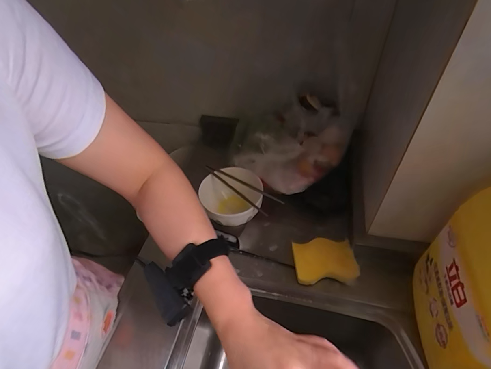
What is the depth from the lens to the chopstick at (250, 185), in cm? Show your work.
Edge pixels: (207, 165), (284, 203)
Real size across the line of sight: about 16.9 cm
Size in pixels = sqrt((284 - 207)^2 + (203 - 165)^2) = 86 px
Focal length: about 280 px
Depth = focal length * real size / size in pixels = 280 * 16.9 / 86 = 55.0 cm
